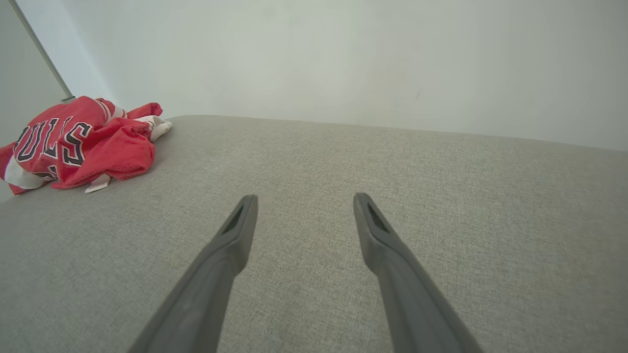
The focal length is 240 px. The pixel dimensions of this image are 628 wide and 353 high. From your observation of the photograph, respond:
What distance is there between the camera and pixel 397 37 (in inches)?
16.96

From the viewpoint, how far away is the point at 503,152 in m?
0.254

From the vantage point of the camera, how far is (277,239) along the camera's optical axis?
190 millimetres

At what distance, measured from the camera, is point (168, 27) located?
0.631 m

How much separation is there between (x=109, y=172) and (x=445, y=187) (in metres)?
0.378

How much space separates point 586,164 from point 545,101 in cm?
24.3

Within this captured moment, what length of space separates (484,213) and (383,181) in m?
0.085

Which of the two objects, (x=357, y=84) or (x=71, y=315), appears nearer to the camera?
(x=71, y=315)

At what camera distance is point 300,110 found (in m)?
0.604

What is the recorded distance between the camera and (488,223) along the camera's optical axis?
0.578 feet

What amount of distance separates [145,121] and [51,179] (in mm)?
156

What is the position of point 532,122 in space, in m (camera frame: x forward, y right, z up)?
(0.416, 0.384, 0.128)

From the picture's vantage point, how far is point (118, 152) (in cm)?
28.3

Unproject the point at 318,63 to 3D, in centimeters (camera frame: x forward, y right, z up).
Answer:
(51.9, 0.6, 28.3)

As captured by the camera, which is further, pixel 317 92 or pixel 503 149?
pixel 317 92

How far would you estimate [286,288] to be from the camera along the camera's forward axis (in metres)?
0.159

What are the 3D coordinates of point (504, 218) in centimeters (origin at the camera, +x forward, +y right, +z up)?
(17.8, 14.2, -1.8)

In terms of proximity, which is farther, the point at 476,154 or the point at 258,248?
the point at 476,154

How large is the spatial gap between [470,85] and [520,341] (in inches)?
17.54

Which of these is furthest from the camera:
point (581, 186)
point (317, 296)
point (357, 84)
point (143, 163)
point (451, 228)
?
point (357, 84)

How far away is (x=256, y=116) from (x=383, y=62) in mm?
367

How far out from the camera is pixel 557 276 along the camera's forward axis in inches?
5.50

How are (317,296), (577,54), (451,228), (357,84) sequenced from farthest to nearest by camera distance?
(357,84) > (577,54) > (451,228) > (317,296)
